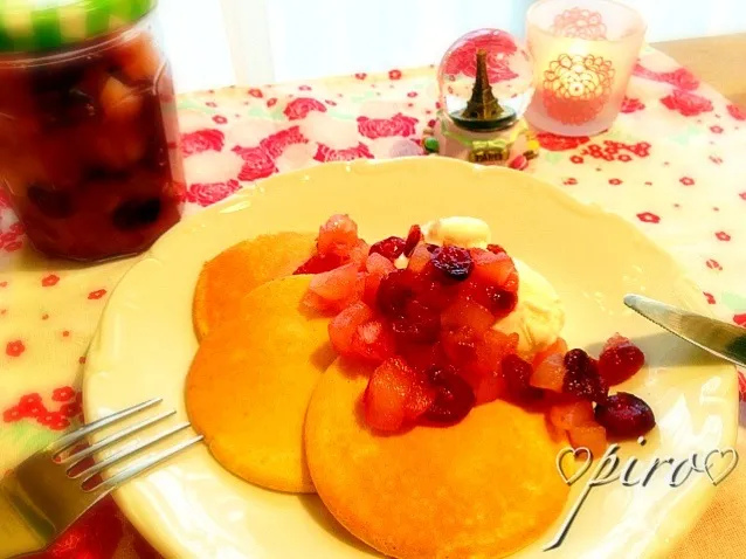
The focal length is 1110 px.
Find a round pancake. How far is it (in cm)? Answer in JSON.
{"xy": [261, 386], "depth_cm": 36.5}
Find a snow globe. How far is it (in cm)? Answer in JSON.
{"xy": [484, 102], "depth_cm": 51.0}
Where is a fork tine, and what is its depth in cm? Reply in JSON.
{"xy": [126, 453], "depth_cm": 34.7}
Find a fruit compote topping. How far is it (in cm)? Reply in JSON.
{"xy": [457, 338], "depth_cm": 36.4}
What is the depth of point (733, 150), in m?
0.540
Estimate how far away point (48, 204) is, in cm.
43.0
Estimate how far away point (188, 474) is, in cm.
34.9
